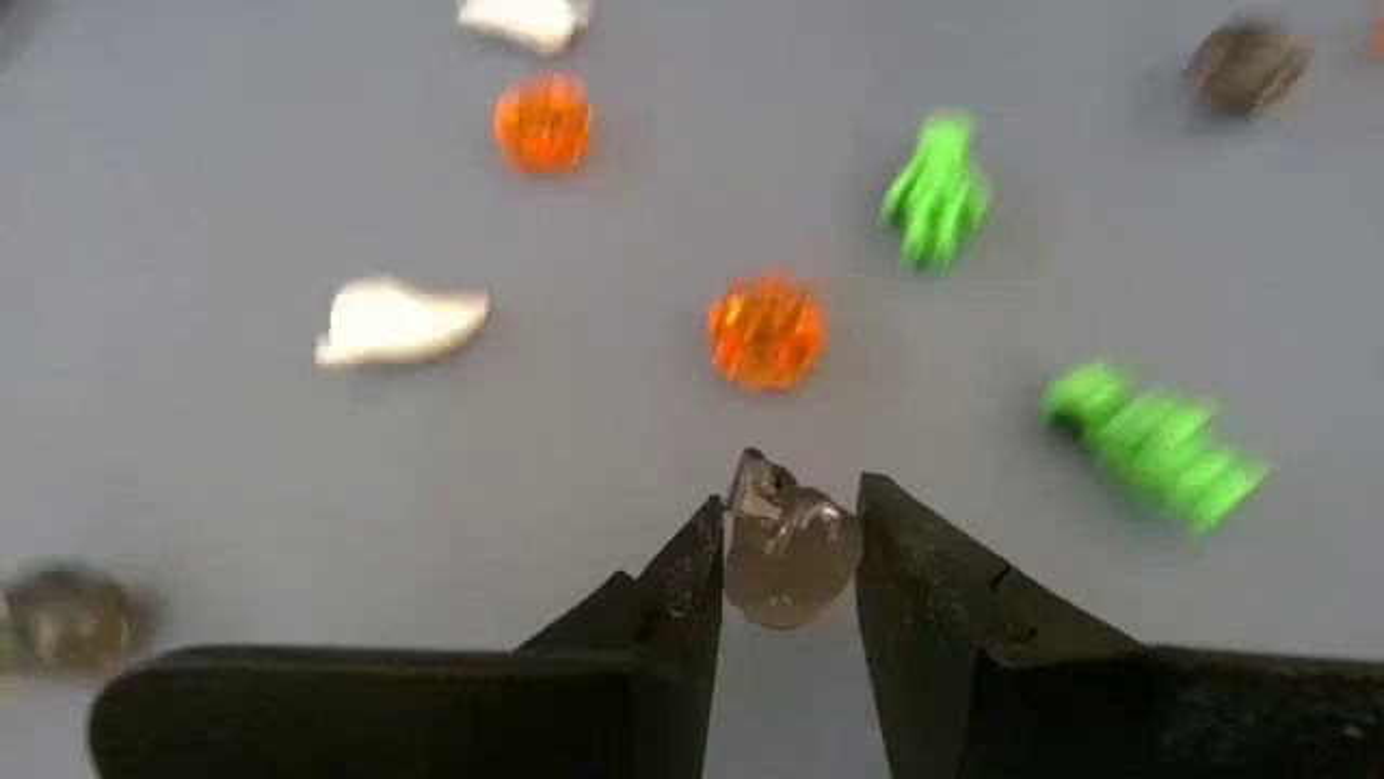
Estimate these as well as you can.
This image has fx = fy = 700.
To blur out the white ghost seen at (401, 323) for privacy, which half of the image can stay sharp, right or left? right
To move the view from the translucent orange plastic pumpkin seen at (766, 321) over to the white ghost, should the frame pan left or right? left
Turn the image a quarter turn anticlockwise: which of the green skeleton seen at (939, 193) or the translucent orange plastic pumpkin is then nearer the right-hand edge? the translucent orange plastic pumpkin
